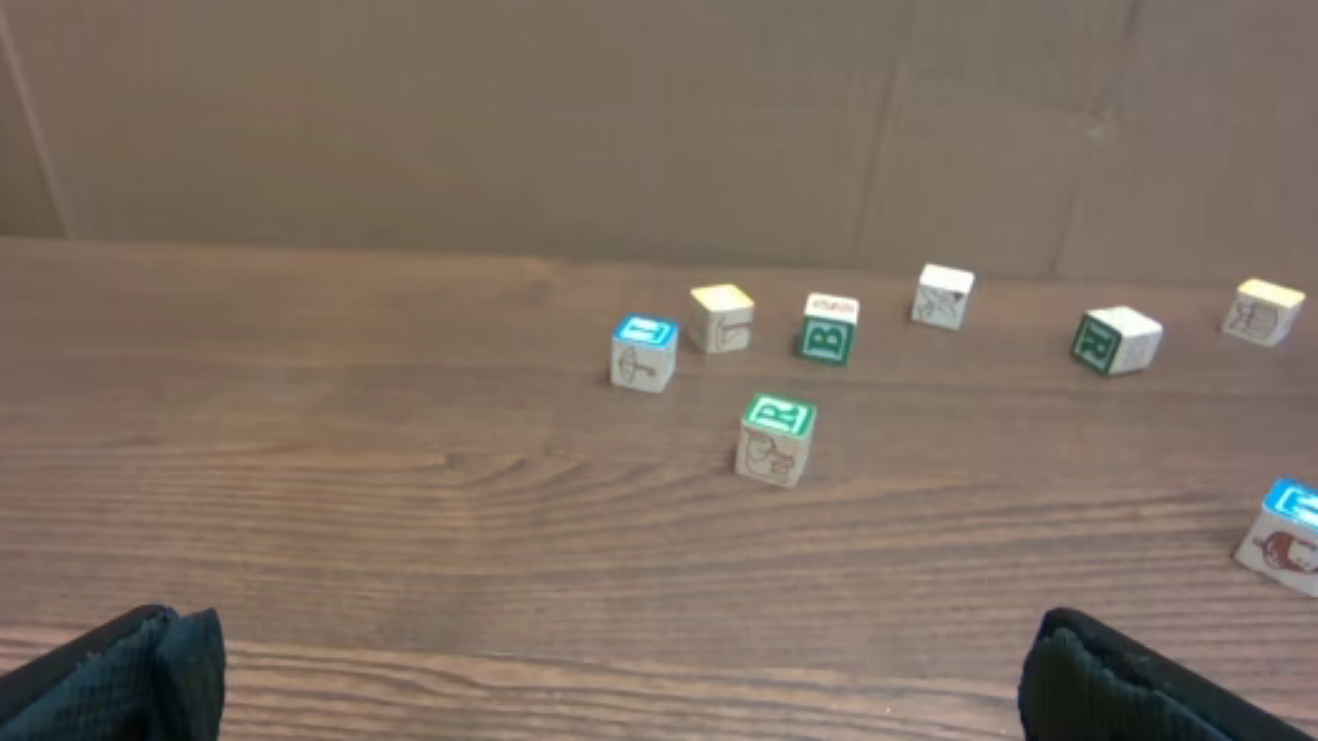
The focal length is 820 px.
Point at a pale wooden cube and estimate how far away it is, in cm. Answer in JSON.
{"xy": [1258, 321], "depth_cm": 52.0}
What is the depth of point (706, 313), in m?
0.489
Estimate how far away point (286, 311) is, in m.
0.538
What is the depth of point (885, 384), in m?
0.473
